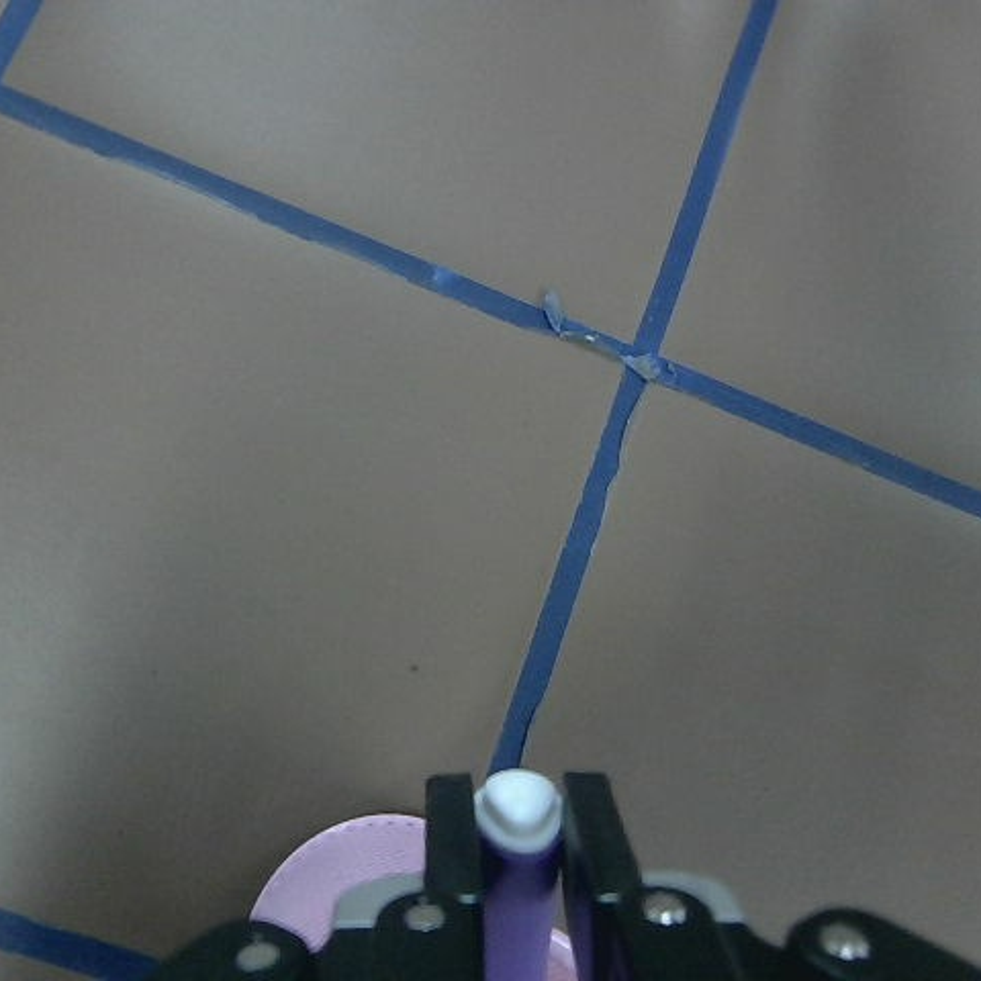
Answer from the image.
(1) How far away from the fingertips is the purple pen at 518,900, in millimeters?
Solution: It's 12 mm.
